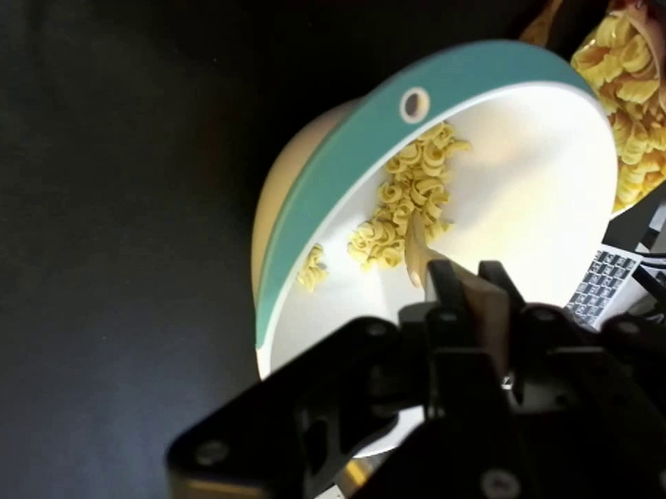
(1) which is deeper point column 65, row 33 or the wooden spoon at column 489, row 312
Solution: It would be point column 65, row 33.
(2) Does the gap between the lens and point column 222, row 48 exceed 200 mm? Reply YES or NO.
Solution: YES
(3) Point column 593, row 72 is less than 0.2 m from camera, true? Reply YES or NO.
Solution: NO
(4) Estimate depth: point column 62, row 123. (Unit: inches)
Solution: Close to 11.7 in.
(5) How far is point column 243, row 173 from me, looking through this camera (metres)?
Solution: Point column 243, row 173 sits about 0.371 m away.
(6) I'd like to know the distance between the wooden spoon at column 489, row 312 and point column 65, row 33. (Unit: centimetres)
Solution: Roughly 26.0 cm in a straight line.
